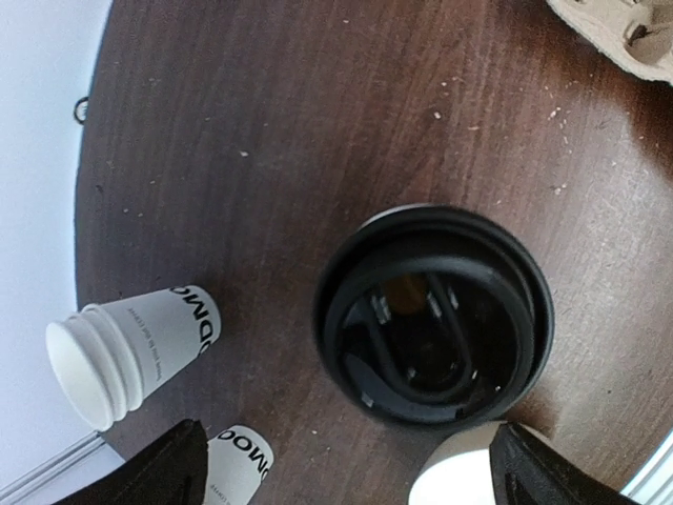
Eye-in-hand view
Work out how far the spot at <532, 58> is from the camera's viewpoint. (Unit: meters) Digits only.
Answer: 0.177
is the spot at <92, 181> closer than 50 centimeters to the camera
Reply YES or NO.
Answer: YES
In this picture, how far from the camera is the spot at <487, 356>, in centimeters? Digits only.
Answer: 10.4
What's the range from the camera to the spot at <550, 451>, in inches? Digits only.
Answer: 2.8
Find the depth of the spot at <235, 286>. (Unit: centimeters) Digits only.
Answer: 29.9
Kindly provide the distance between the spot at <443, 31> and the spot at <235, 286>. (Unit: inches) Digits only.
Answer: 10.2
